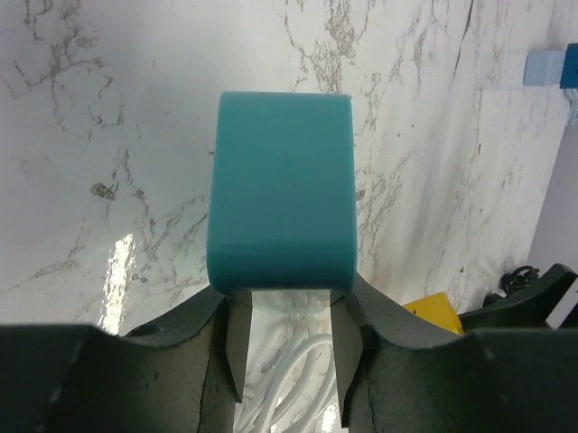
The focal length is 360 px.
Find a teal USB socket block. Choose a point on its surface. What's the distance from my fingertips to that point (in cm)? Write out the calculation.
Where the fingertips would meet: pixel (290, 262), depth ≈ 14.9 cm
Teal USB socket block: pixel (284, 227), depth ≈ 8.6 cm
Ahead = object depth - fingertip depth = 8.6 - 14.9 = -6.3 cm
Right of the fingertips ≈ -0.1 cm
Down from the fingertips ≈ -1.6 cm
Distance = sqrt(ahead^2 + right^2 + down^2) = sqrt((-6.3)^2 + (-0.1)^2 + (-1.6)^2) = 6.5 cm
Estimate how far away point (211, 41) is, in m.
0.17
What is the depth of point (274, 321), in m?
0.25
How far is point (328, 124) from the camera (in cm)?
9.5
